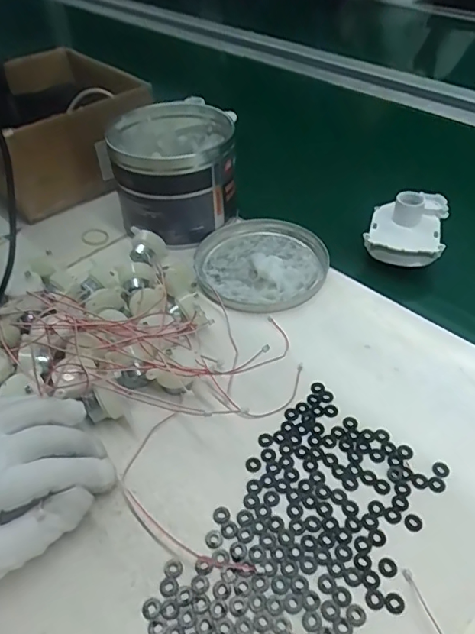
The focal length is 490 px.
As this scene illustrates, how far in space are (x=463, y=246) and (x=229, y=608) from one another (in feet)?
2.468

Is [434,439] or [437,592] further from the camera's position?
[434,439]

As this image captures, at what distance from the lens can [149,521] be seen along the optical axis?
31.4cm

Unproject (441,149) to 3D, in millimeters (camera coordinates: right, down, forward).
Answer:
(358, -294, 866)

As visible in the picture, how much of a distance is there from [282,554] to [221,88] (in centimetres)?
77.1

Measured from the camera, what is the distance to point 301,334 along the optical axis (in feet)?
1.389

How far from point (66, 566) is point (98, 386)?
0.114m

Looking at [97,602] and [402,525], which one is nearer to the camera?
[97,602]

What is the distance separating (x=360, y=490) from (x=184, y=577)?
123 millimetres

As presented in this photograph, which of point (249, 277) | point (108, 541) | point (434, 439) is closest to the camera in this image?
point (108, 541)

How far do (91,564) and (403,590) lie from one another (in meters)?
0.183

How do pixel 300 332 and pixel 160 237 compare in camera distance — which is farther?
pixel 160 237

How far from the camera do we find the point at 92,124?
574 mm

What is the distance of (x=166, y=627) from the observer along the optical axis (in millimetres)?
270

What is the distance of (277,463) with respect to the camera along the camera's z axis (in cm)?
34.1

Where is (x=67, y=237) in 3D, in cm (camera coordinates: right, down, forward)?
(-18.4, -8.6, 53.4)

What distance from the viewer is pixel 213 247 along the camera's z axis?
513 millimetres

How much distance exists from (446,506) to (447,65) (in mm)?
1586

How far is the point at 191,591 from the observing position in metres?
0.284

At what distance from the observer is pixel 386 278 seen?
3.100 feet

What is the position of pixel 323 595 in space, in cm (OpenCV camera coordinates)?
(4.9, 15.8, 28.1)

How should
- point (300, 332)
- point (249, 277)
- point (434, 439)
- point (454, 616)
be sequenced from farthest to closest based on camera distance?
point (249, 277), point (300, 332), point (434, 439), point (454, 616)

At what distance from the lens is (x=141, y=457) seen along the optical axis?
34.8 cm
